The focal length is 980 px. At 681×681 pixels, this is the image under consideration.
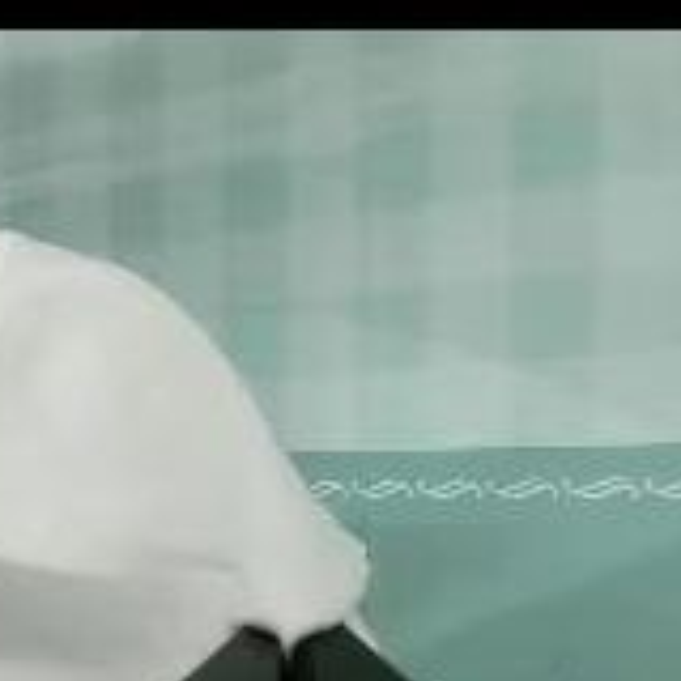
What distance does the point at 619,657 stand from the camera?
16.51 inches

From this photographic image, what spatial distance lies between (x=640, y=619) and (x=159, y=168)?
0.344m

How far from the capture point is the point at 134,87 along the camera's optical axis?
1.866 ft

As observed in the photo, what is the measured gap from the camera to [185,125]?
551mm

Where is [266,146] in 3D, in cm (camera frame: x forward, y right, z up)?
(52.8, -4.0, 10.2)

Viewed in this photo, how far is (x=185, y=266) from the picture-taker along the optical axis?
21.26 inches

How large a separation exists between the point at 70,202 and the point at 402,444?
25.3 centimetres

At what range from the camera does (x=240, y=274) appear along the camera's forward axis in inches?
20.66

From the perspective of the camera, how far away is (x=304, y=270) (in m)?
0.509

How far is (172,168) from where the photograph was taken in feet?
1.808

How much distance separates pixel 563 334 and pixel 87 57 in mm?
327

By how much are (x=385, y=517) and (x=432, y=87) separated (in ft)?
0.692

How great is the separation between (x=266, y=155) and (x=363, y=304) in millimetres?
101

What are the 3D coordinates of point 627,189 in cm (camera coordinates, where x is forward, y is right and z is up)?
(44.9, 12.6, 6.6)

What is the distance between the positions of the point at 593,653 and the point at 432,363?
0.151 m

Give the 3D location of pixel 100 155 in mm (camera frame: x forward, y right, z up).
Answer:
(573, -140, 107)

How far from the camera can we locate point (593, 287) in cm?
44.8

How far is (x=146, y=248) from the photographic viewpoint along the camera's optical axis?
1.811 ft
